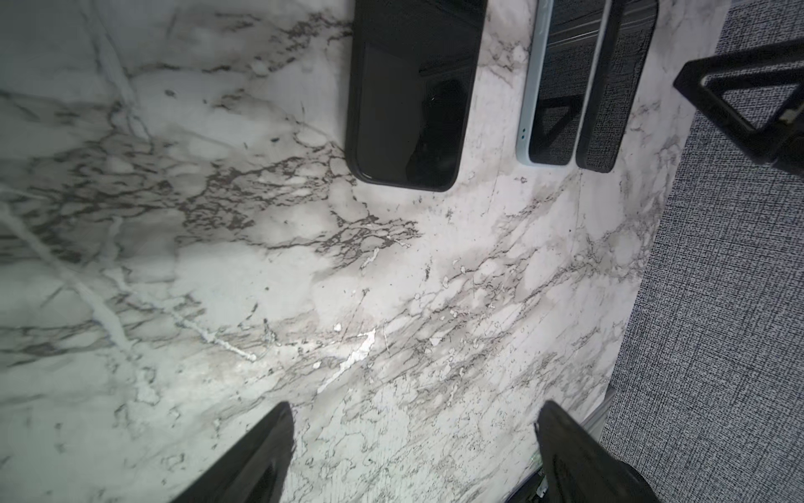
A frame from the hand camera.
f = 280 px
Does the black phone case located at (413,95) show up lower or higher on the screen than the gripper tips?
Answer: Higher
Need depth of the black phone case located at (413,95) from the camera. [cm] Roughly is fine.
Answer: 15cm
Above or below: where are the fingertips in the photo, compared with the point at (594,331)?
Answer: Below
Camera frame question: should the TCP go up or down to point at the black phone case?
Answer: Up
